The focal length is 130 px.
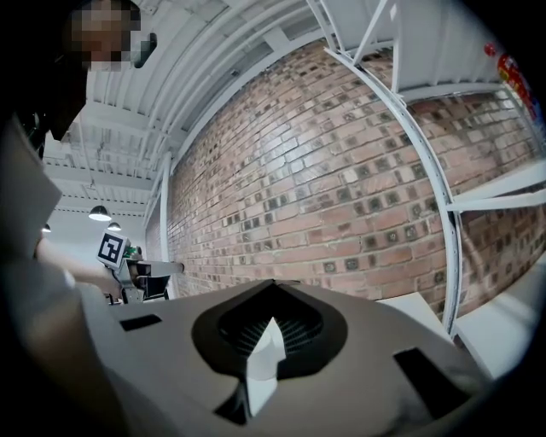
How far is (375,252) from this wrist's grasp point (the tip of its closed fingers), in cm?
43.3

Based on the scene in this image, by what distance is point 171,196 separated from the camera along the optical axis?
166.1 cm

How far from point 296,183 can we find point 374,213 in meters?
0.32

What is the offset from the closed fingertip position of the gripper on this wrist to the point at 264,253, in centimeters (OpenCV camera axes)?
(-4.0, 13.2, 50.2)

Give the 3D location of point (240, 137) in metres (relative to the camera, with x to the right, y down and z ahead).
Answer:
(-0.227, -0.527, 0.778)

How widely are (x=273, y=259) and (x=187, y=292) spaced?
1340 millimetres

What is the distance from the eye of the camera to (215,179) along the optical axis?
90.3 cm

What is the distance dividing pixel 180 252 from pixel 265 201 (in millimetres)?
1338

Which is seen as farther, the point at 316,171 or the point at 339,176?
the point at 316,171

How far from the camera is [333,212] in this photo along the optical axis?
444 mm

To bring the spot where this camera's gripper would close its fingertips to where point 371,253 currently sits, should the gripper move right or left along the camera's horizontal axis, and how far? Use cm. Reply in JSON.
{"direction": "right", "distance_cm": 33.5}

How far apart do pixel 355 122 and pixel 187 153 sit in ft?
5.90

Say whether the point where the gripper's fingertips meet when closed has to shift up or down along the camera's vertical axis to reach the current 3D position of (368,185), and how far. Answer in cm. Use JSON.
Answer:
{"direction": "up", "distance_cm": 15.7}

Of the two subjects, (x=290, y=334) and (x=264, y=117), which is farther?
(x=264, y=117)

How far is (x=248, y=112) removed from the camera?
2.484 ft

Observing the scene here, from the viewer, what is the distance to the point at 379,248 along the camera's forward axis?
1.149 ft

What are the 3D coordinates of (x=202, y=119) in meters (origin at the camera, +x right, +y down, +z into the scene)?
(-0.843, -1.146, 1.198)

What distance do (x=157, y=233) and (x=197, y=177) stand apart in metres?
2.16

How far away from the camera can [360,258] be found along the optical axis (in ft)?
1.25

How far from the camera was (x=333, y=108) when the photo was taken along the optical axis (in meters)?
0.45

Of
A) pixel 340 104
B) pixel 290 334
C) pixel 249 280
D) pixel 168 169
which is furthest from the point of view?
pixel 168 169

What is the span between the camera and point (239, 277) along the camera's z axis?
69.6 cm

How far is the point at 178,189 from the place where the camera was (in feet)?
4.71

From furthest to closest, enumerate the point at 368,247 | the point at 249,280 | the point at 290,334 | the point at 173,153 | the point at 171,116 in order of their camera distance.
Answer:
the point at 173,153 → the point at 171,116 → the point at 249,280 → the point at 368,247 → the point at 290,334

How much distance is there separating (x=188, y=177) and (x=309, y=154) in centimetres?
131.4

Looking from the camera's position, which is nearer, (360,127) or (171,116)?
(360,127)

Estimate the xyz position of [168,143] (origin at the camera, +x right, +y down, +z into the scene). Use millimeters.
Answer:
(-1692, -1157, 1565)
